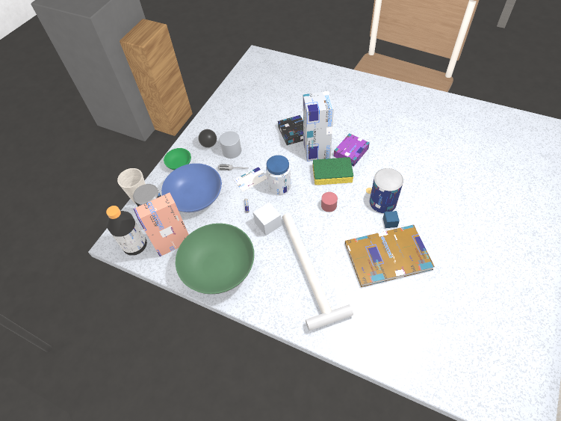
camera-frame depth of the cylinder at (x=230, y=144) About 1.28 m
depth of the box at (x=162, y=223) About 1.05 m
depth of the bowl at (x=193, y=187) About 1.27 m
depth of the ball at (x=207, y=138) About 1.31 m
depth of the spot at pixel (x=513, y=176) About 1.24 m
